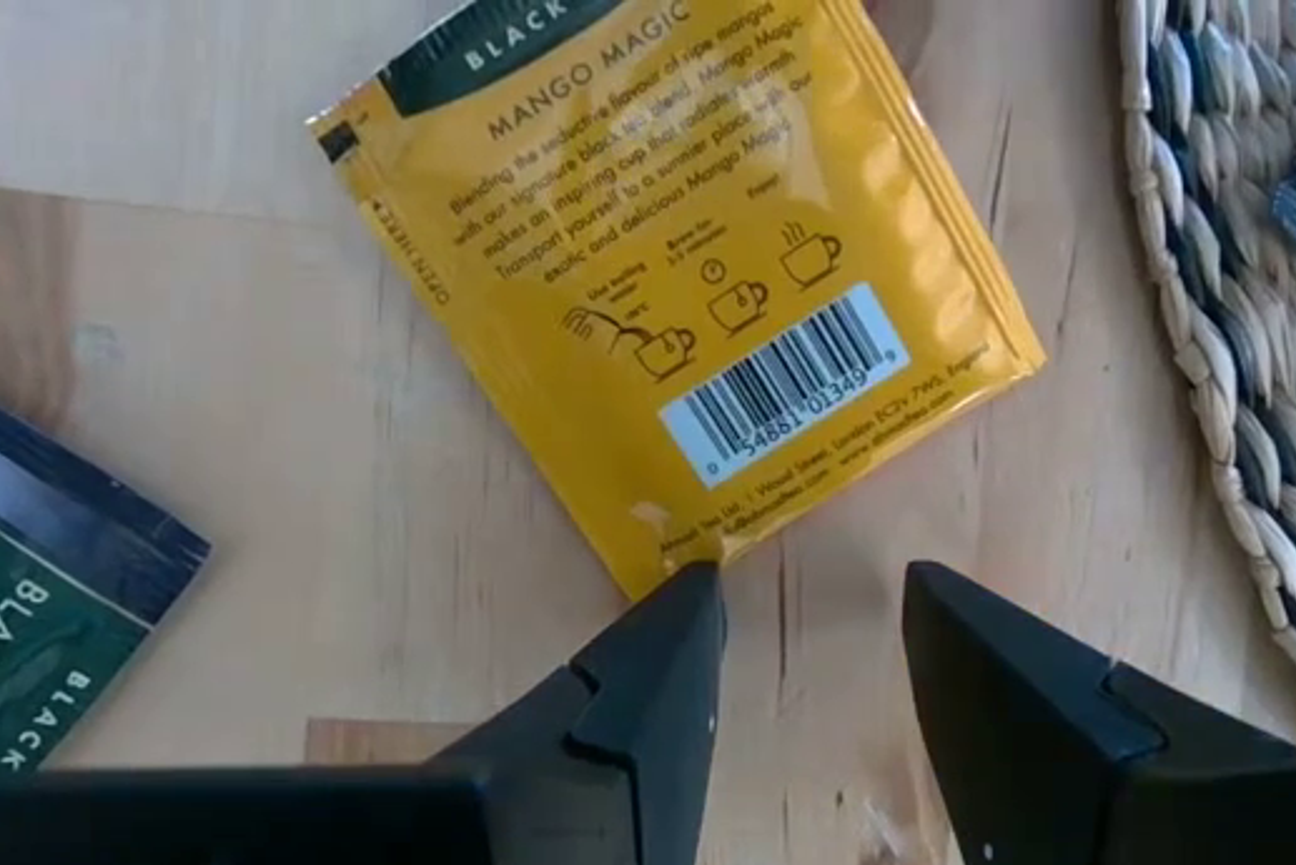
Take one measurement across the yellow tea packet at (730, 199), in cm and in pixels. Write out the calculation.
Real span ≈ 6.0 cm
Edge pixels: (467, 362), (909, 90)
Span in pixels = √((909 − 467)² + (362 − 90)²) = 519 px
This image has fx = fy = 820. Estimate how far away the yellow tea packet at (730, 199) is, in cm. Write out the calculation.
Distance from the camera = focal length × real span / span in pixels = 820 × 6.0 / 519 = 9.5 cm
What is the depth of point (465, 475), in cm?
9.9
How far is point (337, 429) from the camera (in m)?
0.10
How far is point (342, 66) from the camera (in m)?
0.10
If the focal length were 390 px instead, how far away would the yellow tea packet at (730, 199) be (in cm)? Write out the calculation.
Distance from the camera = focal length × real span / span in pixels = 390 × 6.0 / 519 = 4.5 cm
